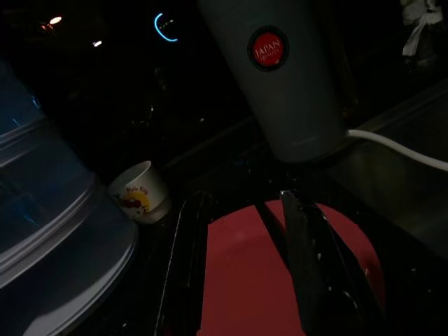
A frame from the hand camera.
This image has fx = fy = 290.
Q: Please determine whether the spot at pixel (225, 44) is closer to the camera than the spot at pixel (408, 118).
A: yep
Q: From the camera, how far is the spot at pixel (100, 294) (cm)? No need to be exact.
A: 32
Q: Need the farther of the spot at pixel (414, 28) and the spot at pixel (316, 53) from the camera.
A: spot at pixel (414, 28)
Q: I'd like to know which is nearer the camera: the spot at pixel (249, 25) or the spot at pixel (404, 15).
A: spot at pixel (249, 25)
Q: Report the point-to-point distance between the spot at pixel (100, 294) and the spot at pixel (249, 25). In cm, please. No need to be exact.
A: 35
